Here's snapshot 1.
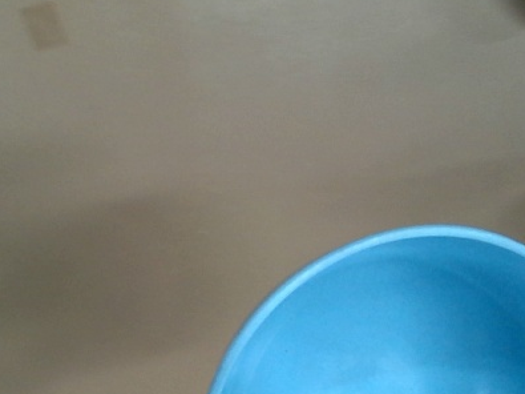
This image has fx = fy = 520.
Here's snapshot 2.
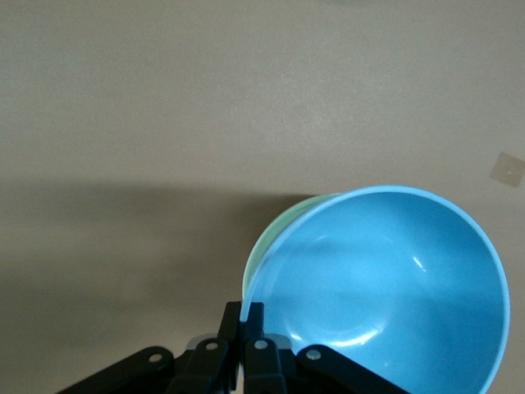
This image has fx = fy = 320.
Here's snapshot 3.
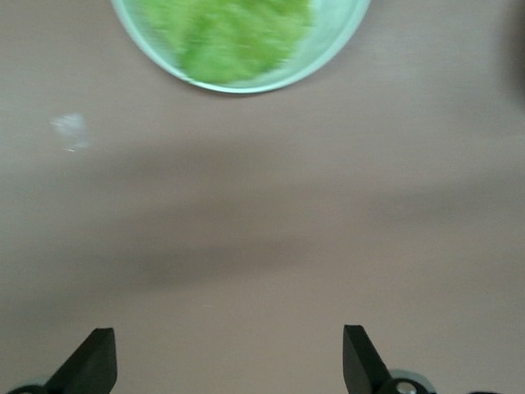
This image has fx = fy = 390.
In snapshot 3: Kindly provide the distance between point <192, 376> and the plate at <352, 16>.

14.2 inches

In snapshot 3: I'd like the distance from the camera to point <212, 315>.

14.7 inches

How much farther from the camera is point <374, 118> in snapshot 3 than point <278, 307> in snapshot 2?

5.5 inches

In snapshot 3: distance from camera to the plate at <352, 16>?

11.3 inches

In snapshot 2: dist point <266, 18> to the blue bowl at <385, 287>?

8.0 inches

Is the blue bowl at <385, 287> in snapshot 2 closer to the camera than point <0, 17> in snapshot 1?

Yes

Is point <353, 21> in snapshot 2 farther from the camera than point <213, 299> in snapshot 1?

No

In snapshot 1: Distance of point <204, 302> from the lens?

18.5 inches

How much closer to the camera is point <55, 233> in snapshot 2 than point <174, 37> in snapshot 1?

6.2 inches

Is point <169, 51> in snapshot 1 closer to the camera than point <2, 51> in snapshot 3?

No

